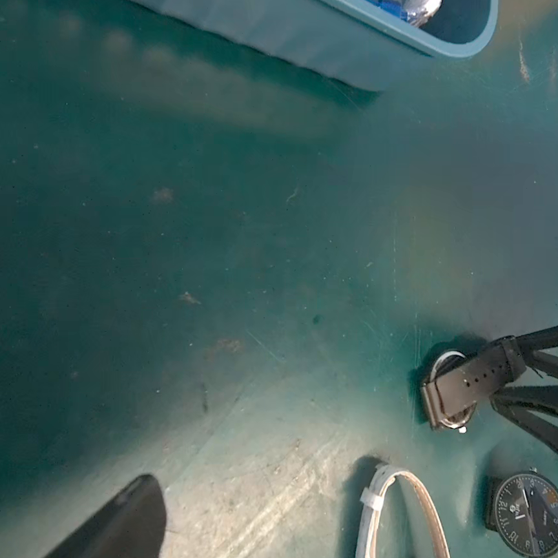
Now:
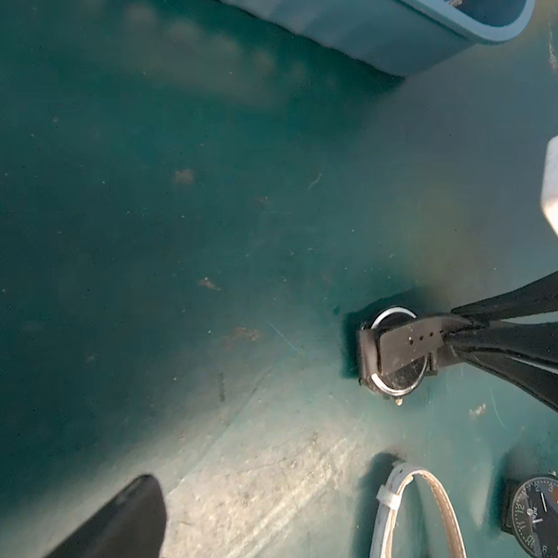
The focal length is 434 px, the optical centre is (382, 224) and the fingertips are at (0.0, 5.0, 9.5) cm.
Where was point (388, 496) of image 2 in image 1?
[371, 498]
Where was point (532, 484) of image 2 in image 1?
[514, 481]
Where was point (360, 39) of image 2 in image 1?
[331, 59]
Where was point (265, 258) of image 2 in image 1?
[244, 271]
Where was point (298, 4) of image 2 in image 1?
[269, 28]
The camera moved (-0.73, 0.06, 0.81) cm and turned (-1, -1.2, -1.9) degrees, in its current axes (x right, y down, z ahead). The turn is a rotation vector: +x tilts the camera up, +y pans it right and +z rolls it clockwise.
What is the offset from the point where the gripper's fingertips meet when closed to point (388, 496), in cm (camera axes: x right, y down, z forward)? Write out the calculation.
In image 1: (371, 498)
Lens distortion: small
Without the rotation = (371, 498) rotated by (1, 1.2, 1.9) degrees = (371, 487)
Shift in x = 371 - 388 = -17 px
Pixels from centre = 371 - 382 = -11 px
Depth = (focal length * move right - pixels from centre * move ahead) / shift = (434 * (-0.73) - (-11) * 0.81) / (-17) = (-316.82 - (-8.91)) / (-17) = -307.91 / (-17) = 18.1 cm
Right of the camera ~ 0.3 cm
Down from the camera ~ 10.6 cm
Offset = (right, down, depth) - fingertips = (0.3, 10.6, 18.1) - (0.0, 5.0, 9.5) = (0.3, 5.6, 8.6) cm
Between the fingers? no
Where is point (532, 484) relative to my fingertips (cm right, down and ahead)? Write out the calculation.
In image 1: (514, 481)
Lens distortion: small
Without the rotation = (514, 481) rotated by (1, 1.2, 1.9) degrees = (514, 477)
Shift in x = 514 - 532 = -18 px
Pixels from centre = 514 - 382 = 132 px
Depth = (focal length * move right - pixels from centre * move ahead) / shift = (434 * (-0.73) - 132 * 0.81) / (-18) = (-316.82 - 106.92) / (-18) = -423.74 / (-18) = 23.5 cm
Right of the camera ~ 8.2 cm
Down from the camera ~ 13.1 cm
Offset = (right, down, depth) - fingertips = (8.2, 13.1, 23.5) - (0.0, 5.0, 9.5) = (8.2, 8.1, 14.0) cm
Between the fingers? no
